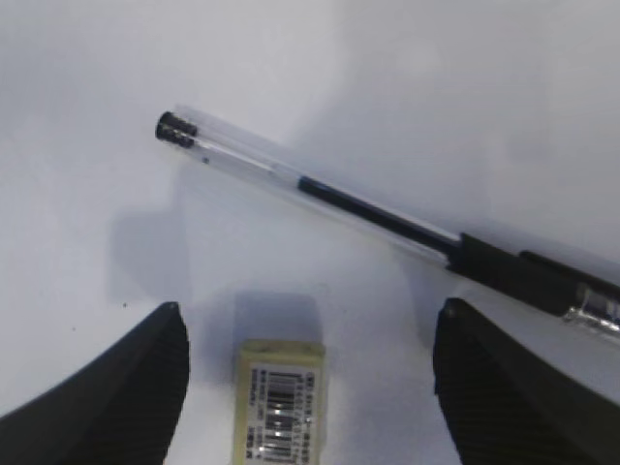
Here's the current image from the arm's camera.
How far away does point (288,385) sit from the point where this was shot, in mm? 118 millimetres
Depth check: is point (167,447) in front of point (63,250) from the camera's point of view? Yes
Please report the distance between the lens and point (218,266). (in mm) 131 millimetres
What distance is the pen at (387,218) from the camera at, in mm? 124 millimetres
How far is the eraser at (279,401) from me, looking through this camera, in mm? 118 millimetres
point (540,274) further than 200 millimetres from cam No
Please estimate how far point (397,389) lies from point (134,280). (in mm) 78 millimetres
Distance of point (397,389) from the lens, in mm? 129 millimetres
